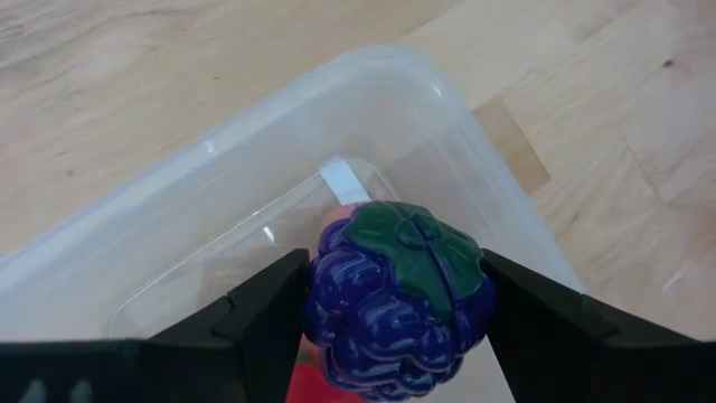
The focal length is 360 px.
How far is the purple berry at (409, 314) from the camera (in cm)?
8.3
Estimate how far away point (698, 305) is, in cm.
18.2
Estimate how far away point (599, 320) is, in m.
0.063
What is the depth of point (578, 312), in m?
0.066
